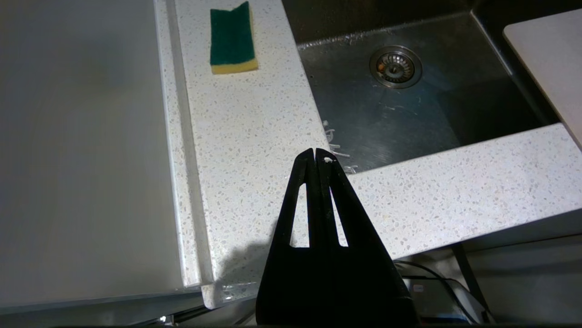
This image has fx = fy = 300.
**Can you tell how far point x=328, y=107 is from the camera?**
About 25.8 inches.

**What's the distance from my viewpoint to point x=527, y=237?**
About 28.6 inches.

**From point x=475, y=25, how far is point x=439, y=217?**
About 24.2 inches.

